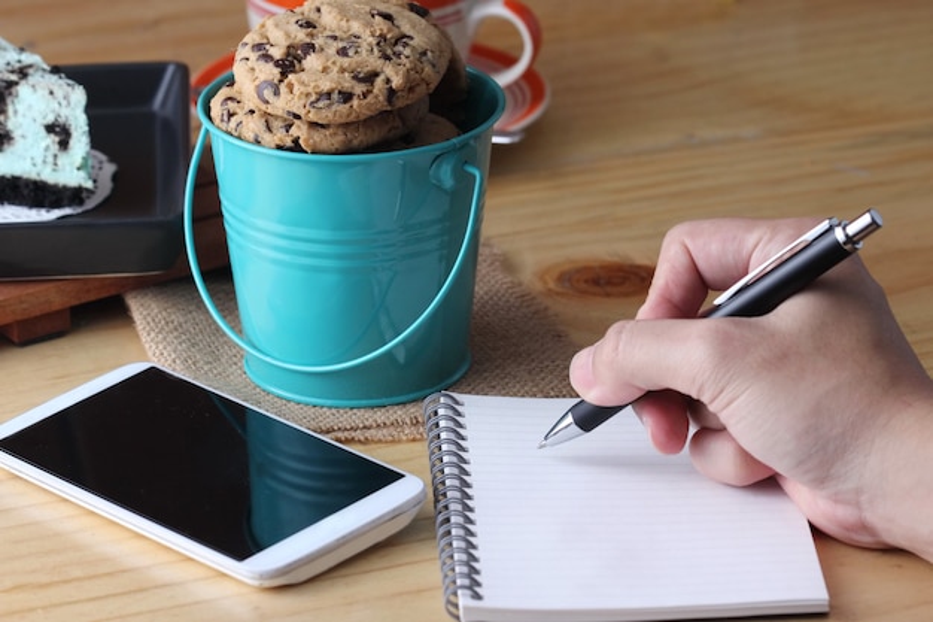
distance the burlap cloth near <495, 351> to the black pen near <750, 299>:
154mm
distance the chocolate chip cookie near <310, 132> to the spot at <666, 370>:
148mm
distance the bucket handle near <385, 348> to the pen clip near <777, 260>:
150mm
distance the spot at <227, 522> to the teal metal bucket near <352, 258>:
115mm
